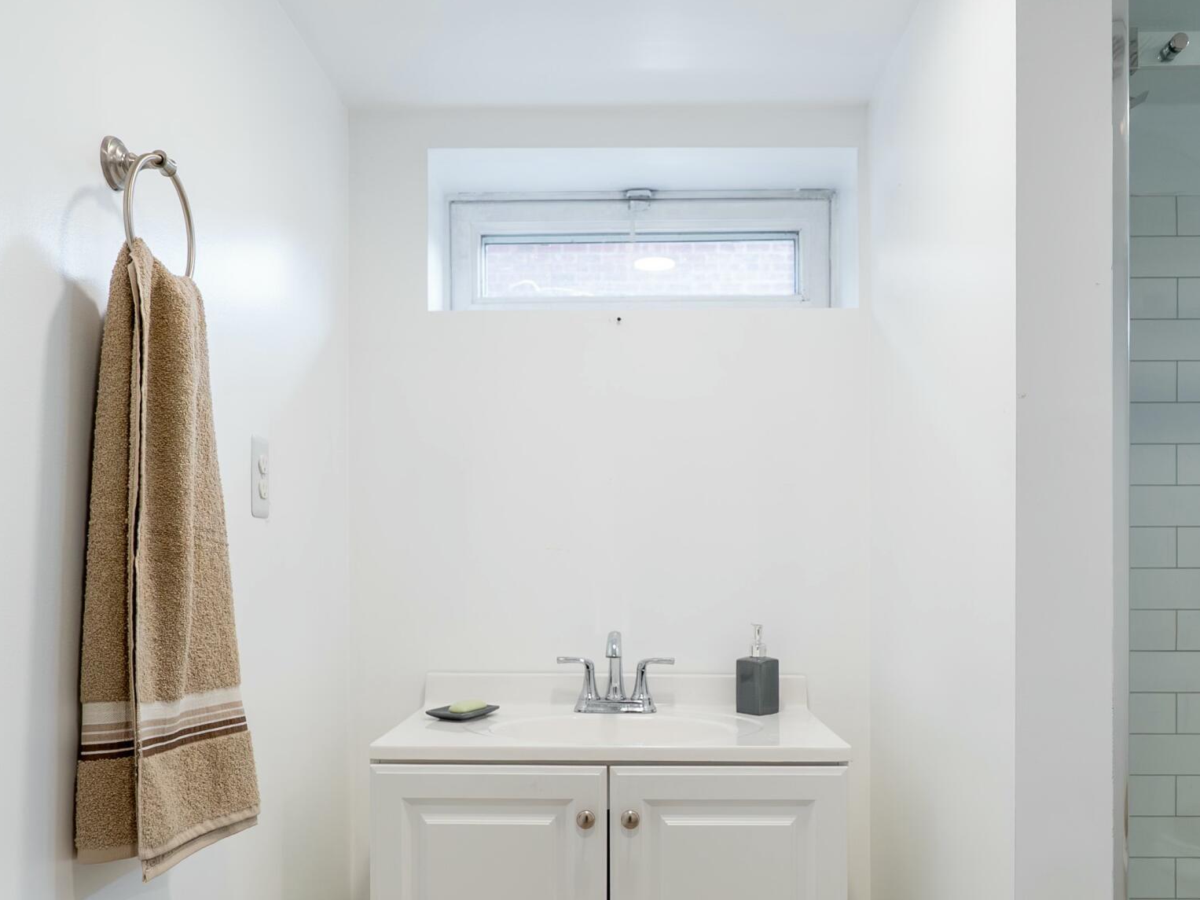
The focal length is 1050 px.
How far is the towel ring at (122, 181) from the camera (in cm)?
115.0
